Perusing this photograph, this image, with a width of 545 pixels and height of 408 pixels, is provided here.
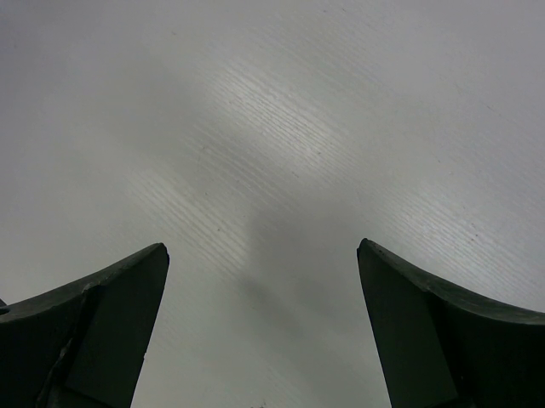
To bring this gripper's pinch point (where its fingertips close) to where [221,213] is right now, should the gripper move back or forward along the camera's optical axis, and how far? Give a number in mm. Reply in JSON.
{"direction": "forward", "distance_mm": 75}

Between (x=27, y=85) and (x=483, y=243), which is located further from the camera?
(x=27, y=85)

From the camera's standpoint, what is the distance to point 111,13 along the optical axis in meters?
0.236

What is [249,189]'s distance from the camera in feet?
0.725

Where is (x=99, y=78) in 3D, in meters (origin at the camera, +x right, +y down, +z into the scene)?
(-0.125, -0.092, 0.238)

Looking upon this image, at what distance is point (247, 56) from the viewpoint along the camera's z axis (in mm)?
220

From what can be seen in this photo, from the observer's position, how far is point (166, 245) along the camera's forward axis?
0.232 m

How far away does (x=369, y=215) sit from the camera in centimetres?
20.8

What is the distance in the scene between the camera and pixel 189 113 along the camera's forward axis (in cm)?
22.7

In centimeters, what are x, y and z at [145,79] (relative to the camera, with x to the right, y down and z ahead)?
(-9.0, -8.8, 23.2)

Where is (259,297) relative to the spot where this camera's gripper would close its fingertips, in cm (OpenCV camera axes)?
(-0.5, 4.0, 7.2)

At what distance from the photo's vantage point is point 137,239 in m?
0.235

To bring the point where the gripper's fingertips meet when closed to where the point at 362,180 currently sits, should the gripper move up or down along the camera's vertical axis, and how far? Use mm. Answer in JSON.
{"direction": "up", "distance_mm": 35}

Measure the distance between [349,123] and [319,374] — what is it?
0.529 ft

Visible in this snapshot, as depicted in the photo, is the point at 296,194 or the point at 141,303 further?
the point at 296,194

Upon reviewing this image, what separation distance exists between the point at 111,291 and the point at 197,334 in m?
0.146

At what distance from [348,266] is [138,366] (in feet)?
0.442

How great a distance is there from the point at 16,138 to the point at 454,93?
306mm

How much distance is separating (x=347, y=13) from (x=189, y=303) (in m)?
0.216

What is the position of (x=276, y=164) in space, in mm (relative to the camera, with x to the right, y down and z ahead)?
(1, -27, 218)

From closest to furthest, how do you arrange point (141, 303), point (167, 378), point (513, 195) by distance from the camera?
point (141, 303)
point (513, 195)
point (167, 378)

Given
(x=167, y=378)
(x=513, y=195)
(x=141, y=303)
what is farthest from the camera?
(x=167, y=378)

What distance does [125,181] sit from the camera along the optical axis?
23.6 cm

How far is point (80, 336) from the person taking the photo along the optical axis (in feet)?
0.271

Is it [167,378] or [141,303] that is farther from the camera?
[167,378]

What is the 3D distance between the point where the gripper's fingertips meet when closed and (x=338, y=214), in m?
0.079
